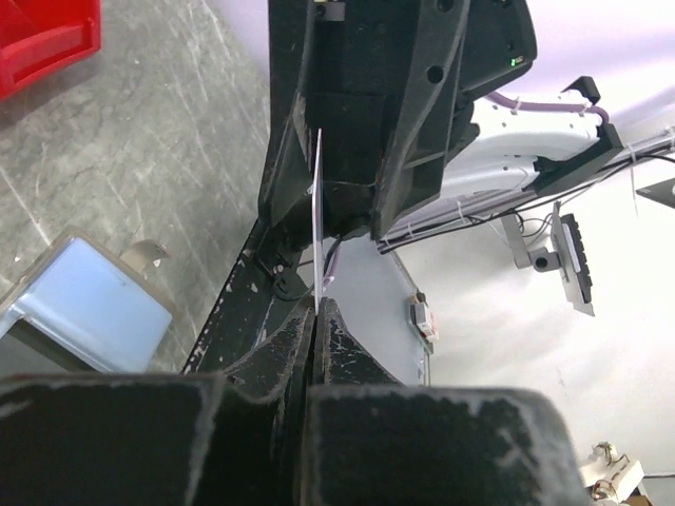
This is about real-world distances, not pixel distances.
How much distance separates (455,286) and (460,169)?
690 mm

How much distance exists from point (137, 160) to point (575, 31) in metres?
0.66

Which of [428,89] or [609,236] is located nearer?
[428,89]

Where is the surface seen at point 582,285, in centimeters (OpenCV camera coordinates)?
(41.0, 4.9, 68.2)

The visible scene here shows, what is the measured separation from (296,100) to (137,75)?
0.31m

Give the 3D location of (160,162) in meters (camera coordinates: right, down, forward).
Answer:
(-0.173, -0.091, 0.404)

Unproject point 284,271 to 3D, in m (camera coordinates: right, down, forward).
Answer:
(-0.065, 0.020, 0.518)

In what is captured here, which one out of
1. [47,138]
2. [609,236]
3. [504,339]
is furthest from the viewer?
[504,339]

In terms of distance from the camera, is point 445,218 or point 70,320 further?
point 445,218

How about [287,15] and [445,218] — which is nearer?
[287,15]

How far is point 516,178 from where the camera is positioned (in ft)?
1.60

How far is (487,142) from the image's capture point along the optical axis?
38.2cm

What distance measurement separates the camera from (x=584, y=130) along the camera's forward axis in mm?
420

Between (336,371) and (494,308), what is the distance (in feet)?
3.73

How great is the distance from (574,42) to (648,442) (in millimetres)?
1278

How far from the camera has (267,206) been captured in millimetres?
170

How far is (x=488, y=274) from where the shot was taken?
1.08m

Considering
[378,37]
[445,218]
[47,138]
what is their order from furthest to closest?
[445,218]
[47,138]
[378,37]

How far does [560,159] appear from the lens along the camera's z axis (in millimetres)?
458

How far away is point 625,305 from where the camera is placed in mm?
1054

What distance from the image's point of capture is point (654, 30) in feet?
2.05

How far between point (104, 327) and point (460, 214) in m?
0.67

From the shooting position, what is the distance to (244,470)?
0.134 ft
